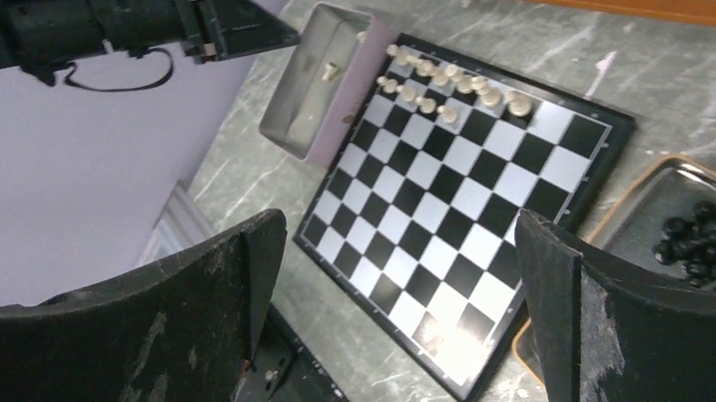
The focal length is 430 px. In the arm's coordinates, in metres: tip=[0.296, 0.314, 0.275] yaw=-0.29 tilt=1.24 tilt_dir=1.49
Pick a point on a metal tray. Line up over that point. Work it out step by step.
Metal tray: pixel (680, 183)
Going straight down, the gripper lands at: (575, 269)
Offset right in the image ≈ 0.085 m
Offset up in the image ≈ 0.061 m
Image right, in the arm's axes = (cos(yaw), sin(yaw)) = (cos(-0.29), sin(-0.29)) = (0.958, -0.286)
Image up, in the arm's axes = (-sin(yaw), cos(yaw)) = (0.286, 0.958)
Move = offset right * image right + offset up * image up = 0.085 * (0.958, -0.286) + 0.061 * (0.286, 0.958) = (0.099, 0.034) m
New position = tip + move = (0.296, 0.314) + (0.099, 0.034) = (0.395, 0.348) m
Length of the move = sqrt(0.099^2 + 0.034^2) = 0.105 m
Lined up before the move (within 0.02 m)? 0.105 >= 0.02, so no
